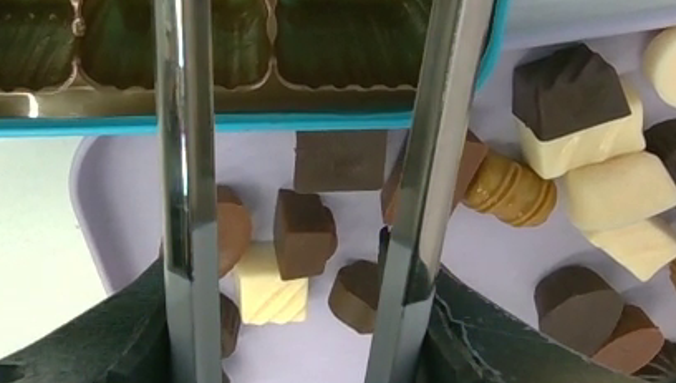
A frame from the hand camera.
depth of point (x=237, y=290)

252 mm

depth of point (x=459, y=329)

92 mm

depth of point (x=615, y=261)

255 mm

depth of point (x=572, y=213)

234 mm

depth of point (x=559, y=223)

259 mm

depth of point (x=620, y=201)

225 mm

